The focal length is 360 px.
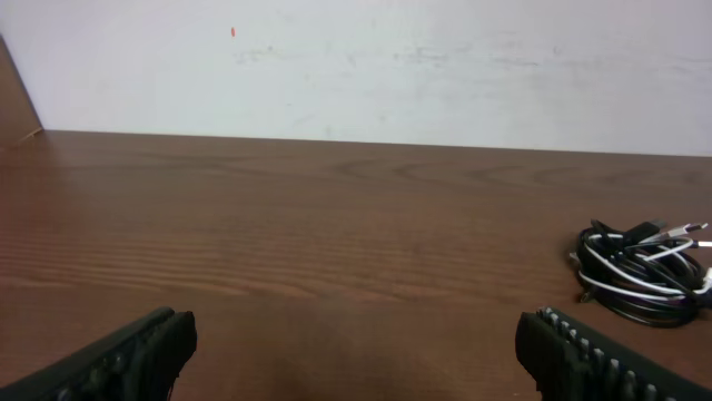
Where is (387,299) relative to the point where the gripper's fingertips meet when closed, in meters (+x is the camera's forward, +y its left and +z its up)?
(0.223, -0.027, -0.053)

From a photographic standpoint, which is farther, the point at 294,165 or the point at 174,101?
the point at 174,101

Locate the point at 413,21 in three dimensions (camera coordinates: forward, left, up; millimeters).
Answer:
(518, -79, 257)

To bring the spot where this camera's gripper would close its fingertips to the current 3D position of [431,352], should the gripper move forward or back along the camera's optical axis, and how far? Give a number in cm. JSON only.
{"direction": "forward", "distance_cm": 18.0}

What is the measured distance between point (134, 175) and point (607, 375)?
1.817ft

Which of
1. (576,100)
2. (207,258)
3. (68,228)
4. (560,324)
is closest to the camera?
(560,324)

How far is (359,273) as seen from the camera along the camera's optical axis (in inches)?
13.55

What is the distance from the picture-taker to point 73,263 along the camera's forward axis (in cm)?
34.1

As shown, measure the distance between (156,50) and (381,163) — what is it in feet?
1.253

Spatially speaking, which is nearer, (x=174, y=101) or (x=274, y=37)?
(x=274, y=37)

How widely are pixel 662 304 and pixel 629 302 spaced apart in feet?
0.072

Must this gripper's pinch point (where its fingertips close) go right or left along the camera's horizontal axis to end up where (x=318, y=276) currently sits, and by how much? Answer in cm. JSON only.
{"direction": "left", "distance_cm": 3.6}

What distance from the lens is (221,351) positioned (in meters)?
0.269

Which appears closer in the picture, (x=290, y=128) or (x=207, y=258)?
(x=207, y=258)

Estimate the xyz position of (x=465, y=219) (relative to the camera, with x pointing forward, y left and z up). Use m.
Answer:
(0.428, -0.127, -0.023)

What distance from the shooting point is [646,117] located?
1.935ft

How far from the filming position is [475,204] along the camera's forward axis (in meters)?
0.458

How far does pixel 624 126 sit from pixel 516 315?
479mm

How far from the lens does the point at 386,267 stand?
35.3cm

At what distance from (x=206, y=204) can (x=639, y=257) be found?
44.8 cm

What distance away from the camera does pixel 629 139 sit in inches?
24.07

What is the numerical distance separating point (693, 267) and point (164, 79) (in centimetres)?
69.6

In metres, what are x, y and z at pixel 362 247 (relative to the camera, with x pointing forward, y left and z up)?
(0.377, -0.004, -0.049)

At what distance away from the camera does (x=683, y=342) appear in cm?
29.0

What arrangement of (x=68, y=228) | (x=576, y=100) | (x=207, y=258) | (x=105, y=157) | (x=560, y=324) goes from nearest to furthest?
(x=560, y=324), (x=207, y=258), (x=68, y=228), (x=105, y=157), (x=576, y=100)

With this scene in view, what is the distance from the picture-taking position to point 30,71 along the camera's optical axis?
0.565m

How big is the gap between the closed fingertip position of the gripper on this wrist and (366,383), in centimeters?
18.3
